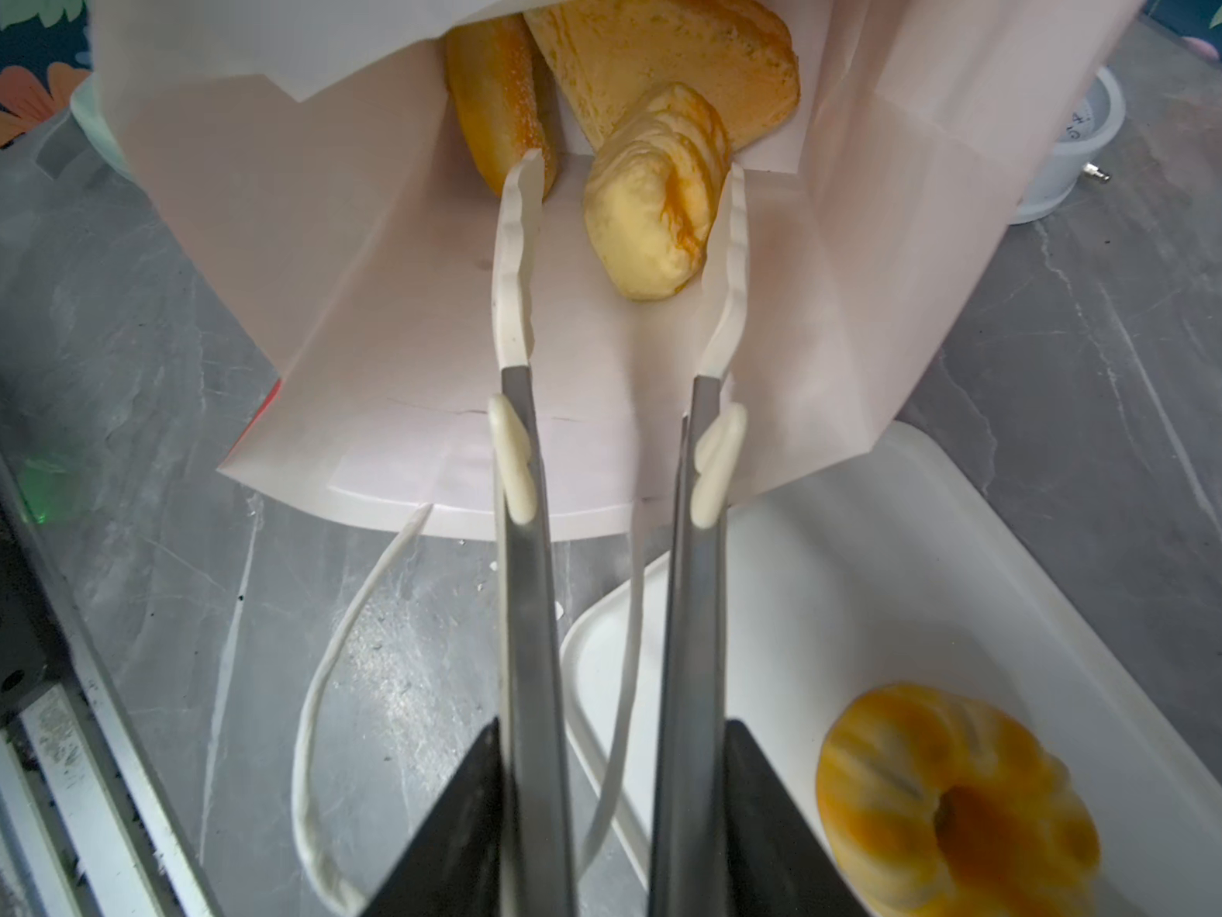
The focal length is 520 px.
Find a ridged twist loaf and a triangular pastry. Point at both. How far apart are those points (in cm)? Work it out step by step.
Ridged twist loaf: at (654, 192), depth ~ 20.0 cm
Triangular pastry: at (670, 48), depth ~ 22.5 cm
Difference in the image plane ~ 7.0 cm
Depth difference = 22.5 - 20.0 = 2.5 cm
Distance = sqrt(difference in the image plane**2 + depth difference**2) = sqrt(7.0**2 + 2.5**2) = 7.4 cm
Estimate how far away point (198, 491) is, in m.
0.290
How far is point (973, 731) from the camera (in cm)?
19.9
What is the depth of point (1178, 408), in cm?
27.3
